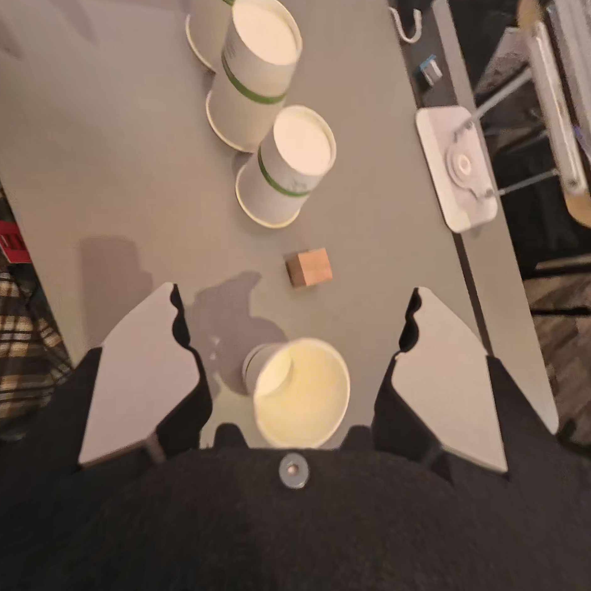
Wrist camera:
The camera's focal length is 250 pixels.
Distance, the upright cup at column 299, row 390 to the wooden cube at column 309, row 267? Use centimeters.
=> Somewhere around 13.9 cm.
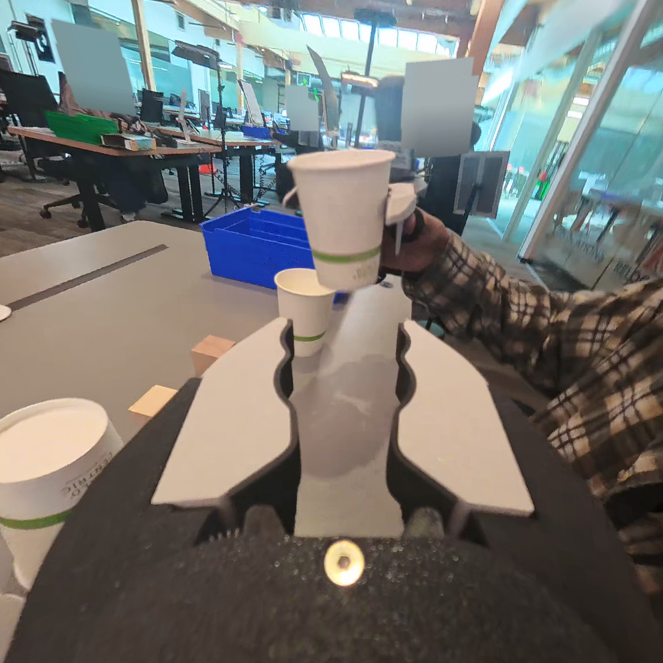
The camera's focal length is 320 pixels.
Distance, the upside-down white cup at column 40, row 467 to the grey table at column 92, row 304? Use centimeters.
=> Somewhere around 42.5 cm.
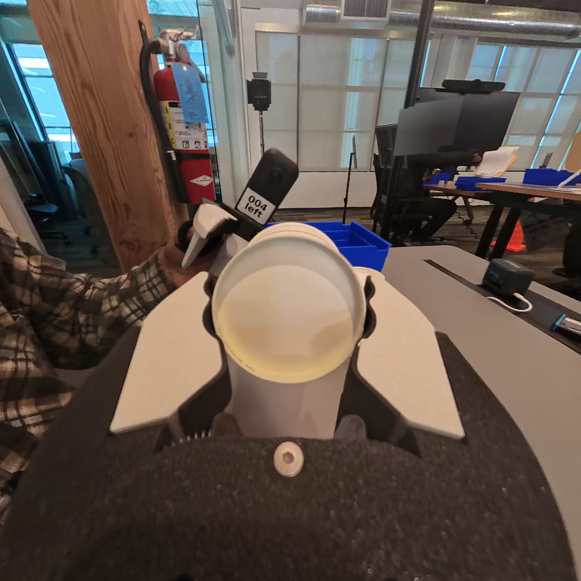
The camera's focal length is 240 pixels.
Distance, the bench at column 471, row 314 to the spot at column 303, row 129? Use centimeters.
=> Somewhere around 504.4 cm.
